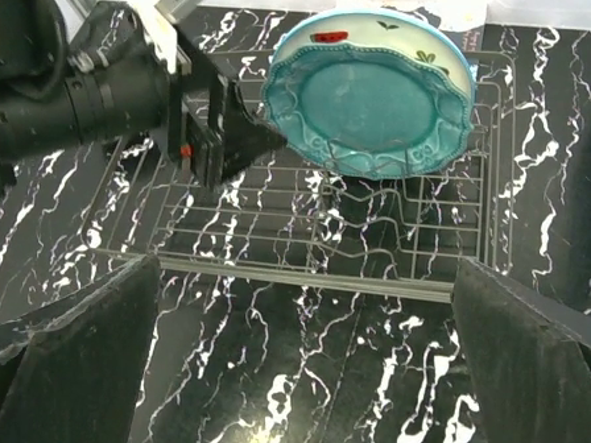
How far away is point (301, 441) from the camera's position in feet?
1.607

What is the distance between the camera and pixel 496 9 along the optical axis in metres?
0.642

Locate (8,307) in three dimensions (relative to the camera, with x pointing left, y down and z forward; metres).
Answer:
(0.350, 0.105, 0.637)

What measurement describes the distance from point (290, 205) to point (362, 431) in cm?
25.8

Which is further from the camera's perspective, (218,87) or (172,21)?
(218,87)

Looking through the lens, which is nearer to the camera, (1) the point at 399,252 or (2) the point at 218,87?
(2) the point at 218,87

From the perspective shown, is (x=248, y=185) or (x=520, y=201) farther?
(x=248, y=185)

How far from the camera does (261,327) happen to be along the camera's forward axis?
1.802 ft

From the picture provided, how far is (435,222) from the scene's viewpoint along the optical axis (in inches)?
21.85

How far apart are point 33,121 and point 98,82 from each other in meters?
0.046

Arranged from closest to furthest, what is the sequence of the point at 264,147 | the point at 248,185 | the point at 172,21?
1. the point at 172,21
2. the point at 264,147
3. the point at 248,185

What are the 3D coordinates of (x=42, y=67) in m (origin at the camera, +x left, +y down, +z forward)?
(0.146, -0.089, 0.297)

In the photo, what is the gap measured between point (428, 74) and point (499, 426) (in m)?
0.375

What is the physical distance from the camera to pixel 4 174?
308 millimetres

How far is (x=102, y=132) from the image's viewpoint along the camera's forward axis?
33.5cm

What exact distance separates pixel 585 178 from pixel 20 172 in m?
0.729

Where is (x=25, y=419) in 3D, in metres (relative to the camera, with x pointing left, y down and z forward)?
(0.042, 0.031, 0.082)

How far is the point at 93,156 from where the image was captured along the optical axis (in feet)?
2.358

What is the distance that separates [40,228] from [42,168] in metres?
0.101

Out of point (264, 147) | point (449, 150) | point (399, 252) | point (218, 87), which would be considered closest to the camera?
point (218, 87)

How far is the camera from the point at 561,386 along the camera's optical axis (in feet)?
0.280

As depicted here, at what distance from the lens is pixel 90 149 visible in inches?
28.62
